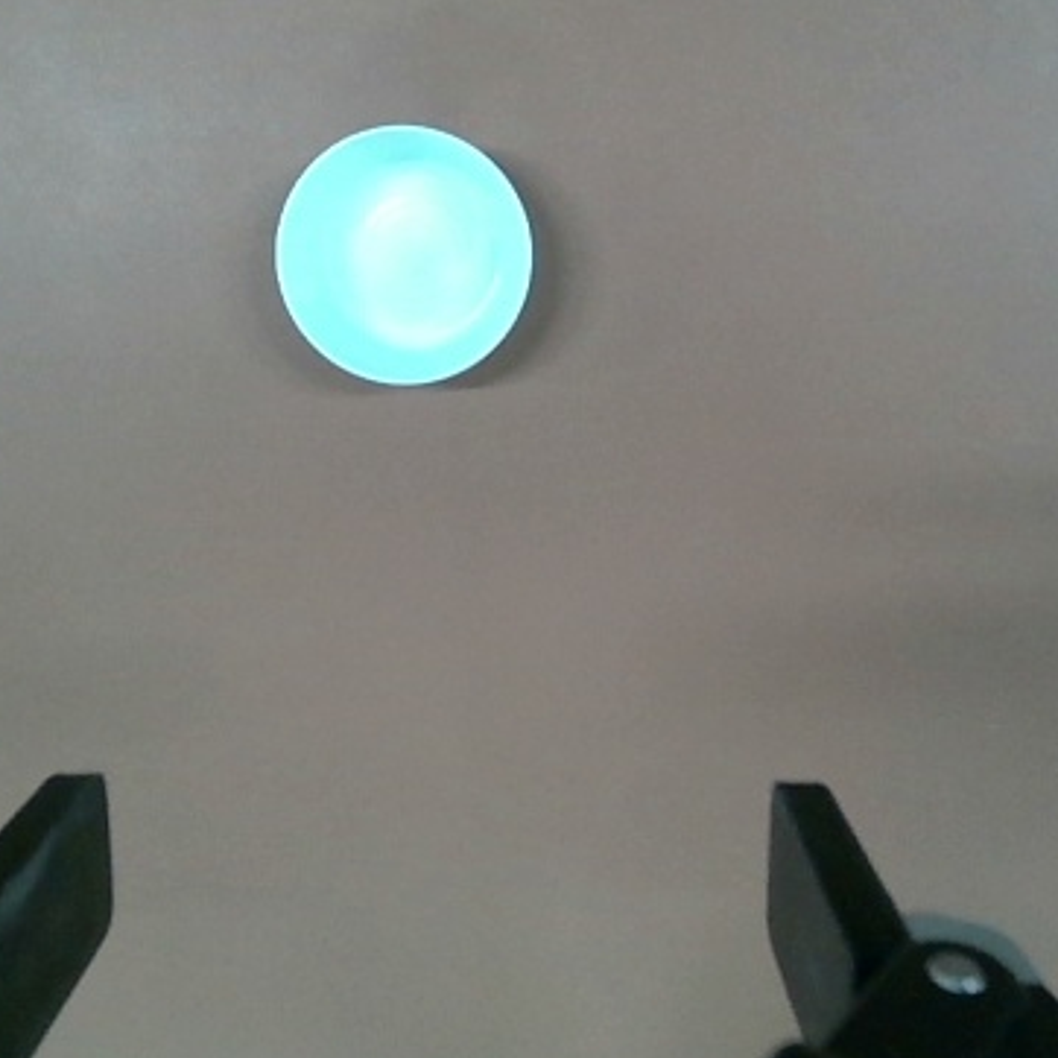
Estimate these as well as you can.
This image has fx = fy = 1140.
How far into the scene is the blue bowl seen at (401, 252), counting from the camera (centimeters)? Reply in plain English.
Measured from the camera, the blue bowl seen at (401, 252) is 56.5 centimeters away.
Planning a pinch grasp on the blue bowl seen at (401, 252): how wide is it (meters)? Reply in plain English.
The blue bowl seen at (401, 252) has a width of 0.122 meters.
